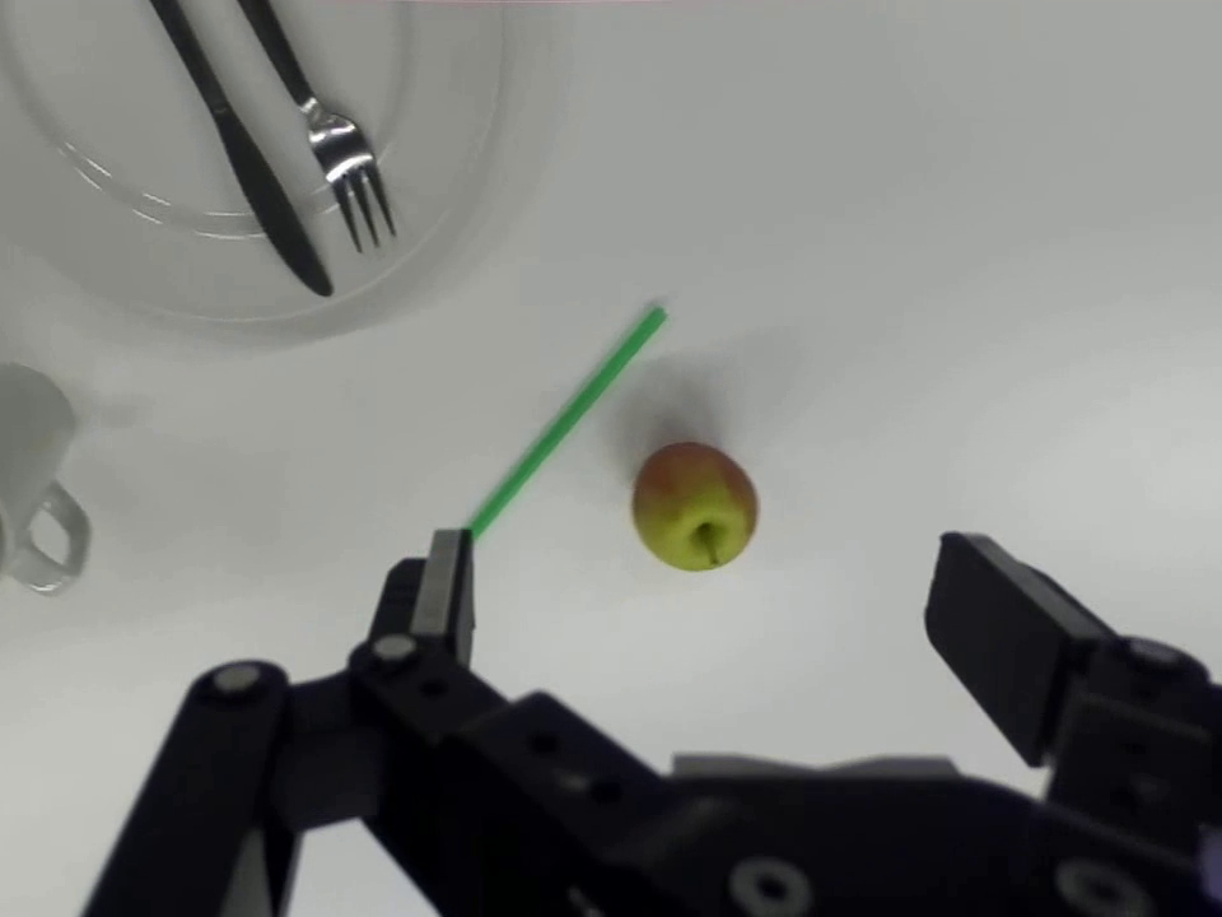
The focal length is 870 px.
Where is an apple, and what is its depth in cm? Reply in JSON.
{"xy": [695, 507], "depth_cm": 44.2}
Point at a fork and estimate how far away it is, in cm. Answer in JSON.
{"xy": [344, 154], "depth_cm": 39.3}
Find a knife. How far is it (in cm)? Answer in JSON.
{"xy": [265, 195], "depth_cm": 39.6}
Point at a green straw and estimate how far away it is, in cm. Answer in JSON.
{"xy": [656, 316], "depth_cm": 45.7}
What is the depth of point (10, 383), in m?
0.426
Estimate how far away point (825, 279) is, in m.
0.455
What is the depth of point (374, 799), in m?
0.113
